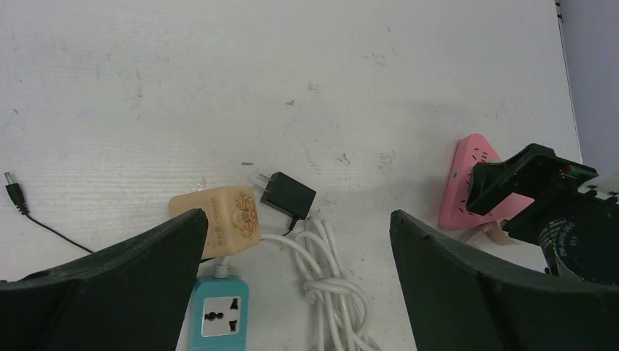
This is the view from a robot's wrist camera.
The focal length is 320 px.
<question>Gripper's leading side when heading for the teal power strip, camera view: left or right?</question>
<answer>left</answer>
<question>If a left-to-right scan line sweeps across the photo, does it pass the gripper before or after the teal power strip?</question>
<answer>after</answer>
